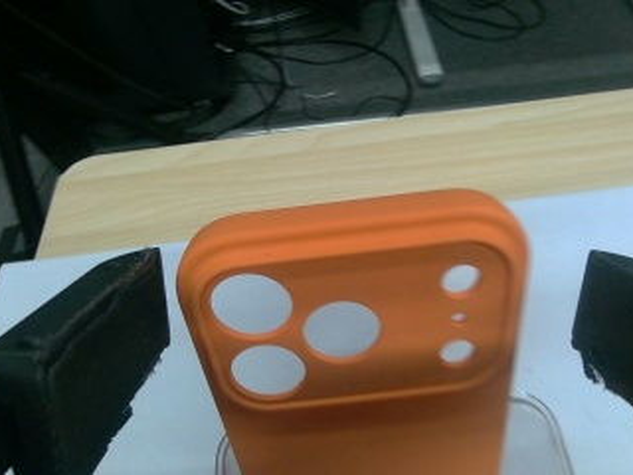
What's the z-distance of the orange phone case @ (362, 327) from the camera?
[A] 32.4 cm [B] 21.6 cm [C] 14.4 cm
B
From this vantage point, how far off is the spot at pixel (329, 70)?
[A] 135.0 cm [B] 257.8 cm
A
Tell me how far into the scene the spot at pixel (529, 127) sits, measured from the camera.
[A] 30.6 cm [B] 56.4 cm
A
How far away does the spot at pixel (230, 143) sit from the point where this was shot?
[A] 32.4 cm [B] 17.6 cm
A
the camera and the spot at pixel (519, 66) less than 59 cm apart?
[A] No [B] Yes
A
